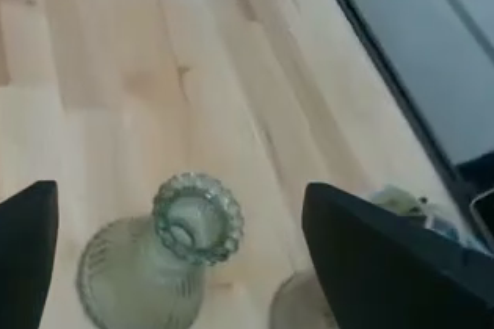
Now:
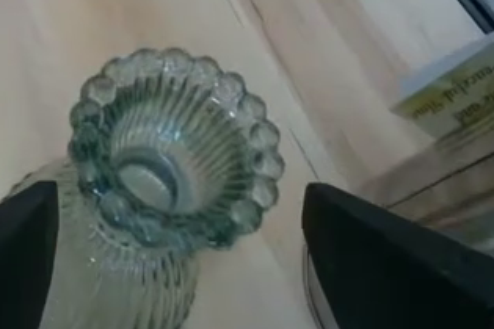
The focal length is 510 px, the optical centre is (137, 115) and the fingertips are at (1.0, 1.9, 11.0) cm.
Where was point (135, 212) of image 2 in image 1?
[176, 244]
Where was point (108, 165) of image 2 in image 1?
[168, 222]
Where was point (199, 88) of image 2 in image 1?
[211, 194]
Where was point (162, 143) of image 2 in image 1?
[190, 217]
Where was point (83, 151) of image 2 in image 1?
[159, 215]
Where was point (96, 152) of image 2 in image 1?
[162, 219]
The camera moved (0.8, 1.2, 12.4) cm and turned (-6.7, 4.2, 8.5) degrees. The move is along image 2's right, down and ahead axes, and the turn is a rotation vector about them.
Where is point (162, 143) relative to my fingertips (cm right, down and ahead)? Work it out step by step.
In image 1: (190, 217)
Lens distortion: small, but the shift is too small to rely on once the turn is undone
Depth by eye ≈ 10.6 cm
Right of the camera = (x - centre x) × depth / focal length = (162 - 137) × 10.6 / 510 = 0.5 cm
Down from the camera = (y - centre y) × depth / focal length = (143 - 115) × 10.6 / 510 = 0.6 cm
From the fingertips = (right, down, depth) - fingertips = (0.5, 0.6, 10.6) - (1.0, 1.9, 11.0) = (-0.5, -1.3, -0.4) cm
If I closed now, would that point be between the fingertips? maybe
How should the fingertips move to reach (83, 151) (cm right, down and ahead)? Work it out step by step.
In image 1: (159, 215)
Lens distortion: small
With the camera's turn undone = (159, 215) rotated by (6.7, -4.2, -8.5) degrees = (132, 153)
Disparity in x = 132 - 83 = 49 px
Pixels from centre = 132 - 137 = -5 px
Depth = (focal length × move right - pixels from centre × move ahead) / disparity = (510 × 0.8 - (-5) × 12.4) / 49 = (408 - (-62)) / 49 = 470 / 49 = 9.6 cm
Right of the camera = (x - centre x) × depth / focal length = (83 - 137) × 9.6 / 510 = -1.0 cm
Down from the camera = (y - centre y) × depth / focal length = (151 - 115) × 9.6 / 510 = 0.7 cm
From the fingertips = (right, down, depth) - fingertips = (-1.0, 0.7, 9.6) - (1.0, 1.9, 11.0) = (-2.0, -1.2, -1.4) cm
If I closed now, would that point be between the fingertips? maybe
